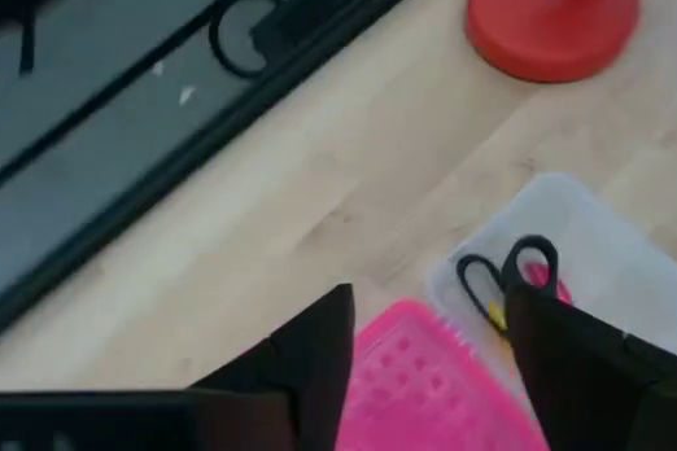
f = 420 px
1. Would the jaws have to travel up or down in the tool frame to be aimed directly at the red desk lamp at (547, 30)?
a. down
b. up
b.
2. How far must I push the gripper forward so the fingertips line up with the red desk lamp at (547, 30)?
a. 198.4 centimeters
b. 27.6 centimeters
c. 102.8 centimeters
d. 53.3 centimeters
b.
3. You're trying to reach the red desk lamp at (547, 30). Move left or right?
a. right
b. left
a.
